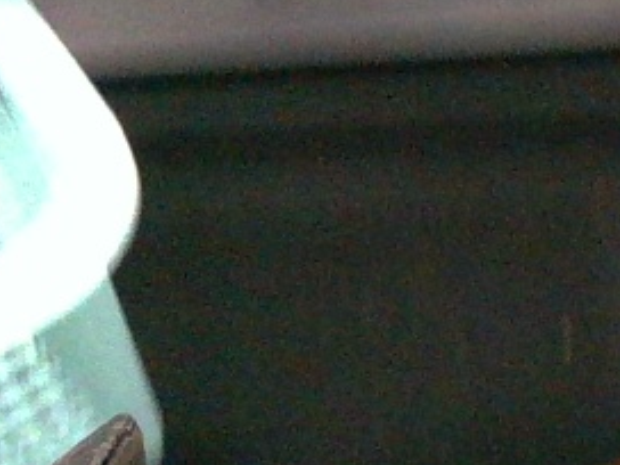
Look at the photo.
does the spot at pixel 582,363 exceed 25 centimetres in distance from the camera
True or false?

true

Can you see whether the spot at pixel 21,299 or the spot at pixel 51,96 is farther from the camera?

spot at pixel 51,96

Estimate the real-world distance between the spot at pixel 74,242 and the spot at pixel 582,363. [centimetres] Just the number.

47.0

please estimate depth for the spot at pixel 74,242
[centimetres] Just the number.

20.8

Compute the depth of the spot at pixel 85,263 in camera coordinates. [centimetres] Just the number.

20.5

